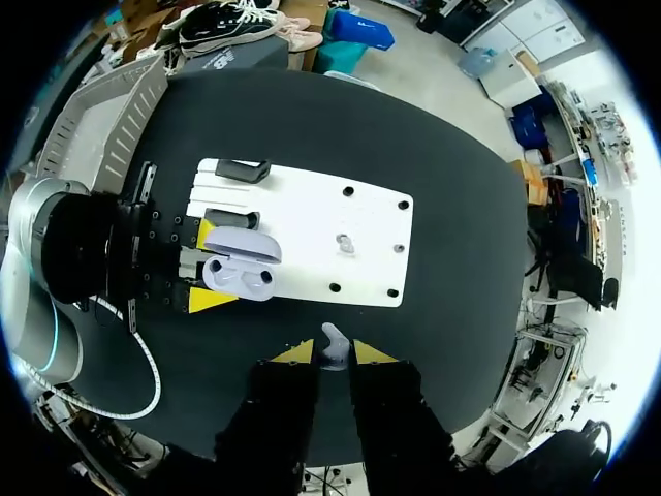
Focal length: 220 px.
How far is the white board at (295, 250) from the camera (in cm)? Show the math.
Physical size ≈ 15.8 cm
Edges: (289, 297), (306, 171)
Size in pixels = √((306 - 289)² + (297 - 171)²) = 127 px
Distance = focal length × physical size / size in pixels = 220 × 15.8 / 127 = 27.4 cm
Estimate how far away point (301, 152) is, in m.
0.26
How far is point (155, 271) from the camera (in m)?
0.12
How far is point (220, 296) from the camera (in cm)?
12.9
